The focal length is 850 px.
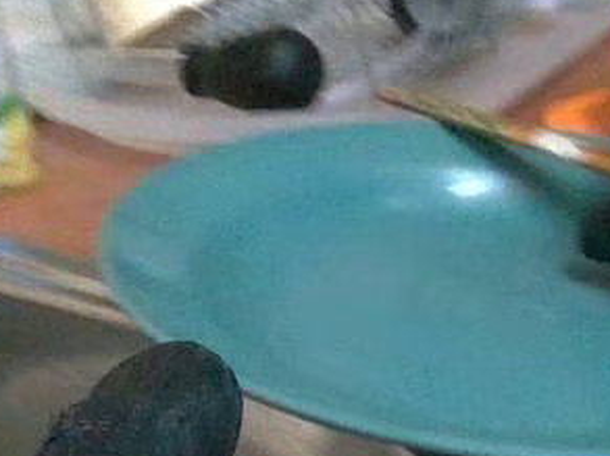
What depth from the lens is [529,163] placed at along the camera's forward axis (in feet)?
1.06

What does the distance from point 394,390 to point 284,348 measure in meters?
0.04

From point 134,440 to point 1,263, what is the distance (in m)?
0.29

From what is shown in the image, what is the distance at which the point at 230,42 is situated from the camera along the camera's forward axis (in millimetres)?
440

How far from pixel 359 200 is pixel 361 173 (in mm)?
14

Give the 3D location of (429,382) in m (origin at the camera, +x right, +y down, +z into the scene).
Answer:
(0.034, 0.042, 0.222)

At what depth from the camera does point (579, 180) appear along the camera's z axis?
0.31m

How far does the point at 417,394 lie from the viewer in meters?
0.22

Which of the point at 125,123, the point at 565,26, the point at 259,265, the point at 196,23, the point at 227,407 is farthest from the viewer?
the point at 565,26

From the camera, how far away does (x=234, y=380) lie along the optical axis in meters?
0.10

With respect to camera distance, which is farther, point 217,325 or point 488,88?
point 488,88

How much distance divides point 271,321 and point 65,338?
108 millimetres

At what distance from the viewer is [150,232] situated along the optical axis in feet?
0.84

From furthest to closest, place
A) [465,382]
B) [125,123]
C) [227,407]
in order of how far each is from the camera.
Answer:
[125,123] → [465,382] → [227,407]

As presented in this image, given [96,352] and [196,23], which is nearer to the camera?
[96,352]

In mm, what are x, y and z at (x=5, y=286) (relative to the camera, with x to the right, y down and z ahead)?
(-115, 23, 333)

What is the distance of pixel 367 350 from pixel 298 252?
0.201ft

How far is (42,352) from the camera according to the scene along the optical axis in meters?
0.33

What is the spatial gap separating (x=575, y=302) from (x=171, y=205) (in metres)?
0.13

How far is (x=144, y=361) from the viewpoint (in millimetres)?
97

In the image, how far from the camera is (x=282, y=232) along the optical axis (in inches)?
11.65

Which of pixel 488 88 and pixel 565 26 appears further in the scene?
pixel 565 26

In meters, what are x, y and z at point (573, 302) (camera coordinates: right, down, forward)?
(0.084, 0.024, 0.255)
